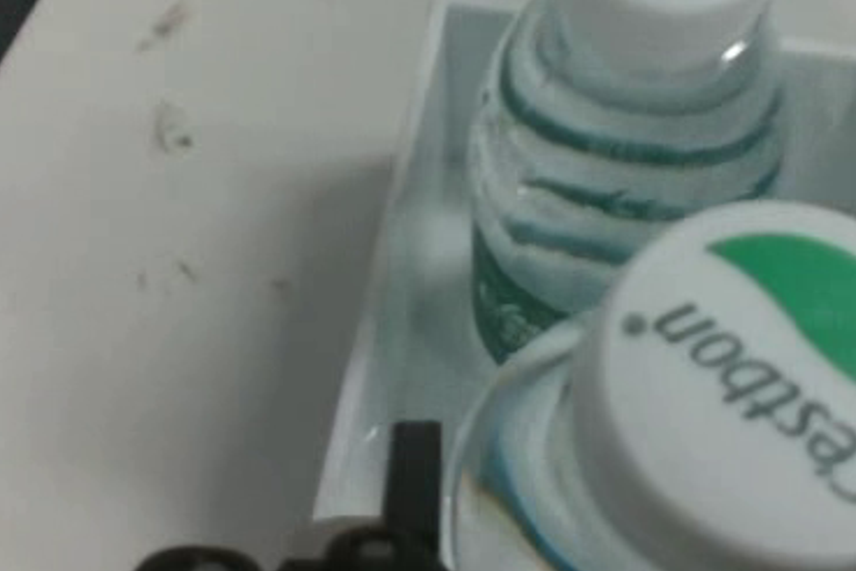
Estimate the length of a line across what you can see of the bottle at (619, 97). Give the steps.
Actual span: about 5.2 cm
Endpoints: (482, 95), (781, 101)
Span in the image = sqrt((781 - 482)^2 + (101 - 95)^2) = 299 px
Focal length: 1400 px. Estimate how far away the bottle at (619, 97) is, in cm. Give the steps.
Depth = focal length * actual span / span in the image = 1400 * 5.2 / 299 = 24.3 cm
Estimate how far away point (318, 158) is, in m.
0.40
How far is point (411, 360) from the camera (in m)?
0.37
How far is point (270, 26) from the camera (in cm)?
41.9
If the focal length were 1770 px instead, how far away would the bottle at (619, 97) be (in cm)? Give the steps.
Depth = focal length * actual span / span in the image = 1770 * 5.2 / 299 = 30.8 cm
